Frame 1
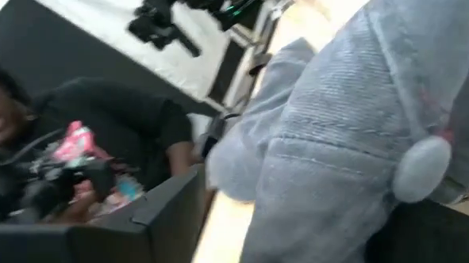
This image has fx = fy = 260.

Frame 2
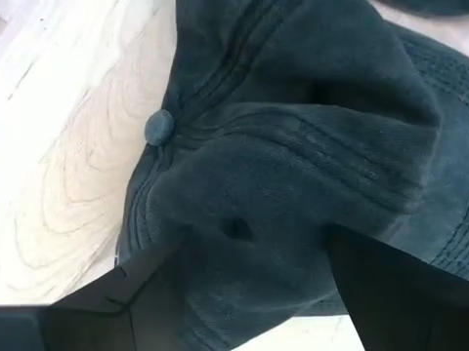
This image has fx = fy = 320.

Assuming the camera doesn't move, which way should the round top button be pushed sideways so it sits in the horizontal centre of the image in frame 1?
Left
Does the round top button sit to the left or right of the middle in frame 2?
Left
